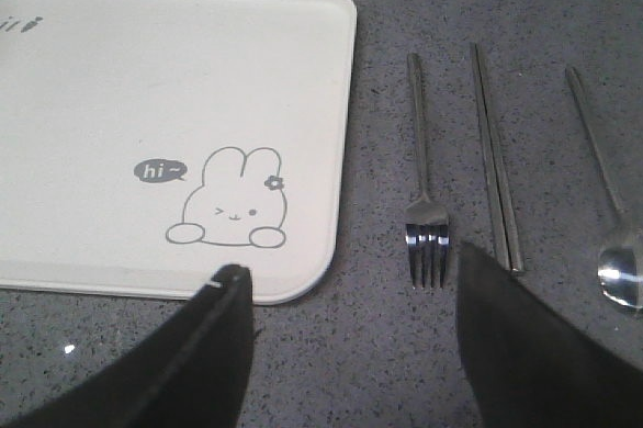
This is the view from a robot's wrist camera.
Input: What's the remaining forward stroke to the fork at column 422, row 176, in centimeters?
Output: 20.2
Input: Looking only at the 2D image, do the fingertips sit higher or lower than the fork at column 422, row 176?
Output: lower
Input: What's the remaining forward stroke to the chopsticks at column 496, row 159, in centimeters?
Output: 21.5
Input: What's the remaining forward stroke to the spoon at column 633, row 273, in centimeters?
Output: 15.0
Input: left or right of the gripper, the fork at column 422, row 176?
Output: right
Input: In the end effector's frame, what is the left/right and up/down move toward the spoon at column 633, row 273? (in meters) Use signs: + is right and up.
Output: [0.146, -0.090]
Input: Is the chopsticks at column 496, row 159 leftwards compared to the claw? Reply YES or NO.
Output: NO
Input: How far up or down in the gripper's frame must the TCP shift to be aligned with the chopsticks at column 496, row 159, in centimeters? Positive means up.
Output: -5.1
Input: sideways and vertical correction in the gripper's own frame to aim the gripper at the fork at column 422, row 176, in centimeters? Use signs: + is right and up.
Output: [4.1, -5.7]
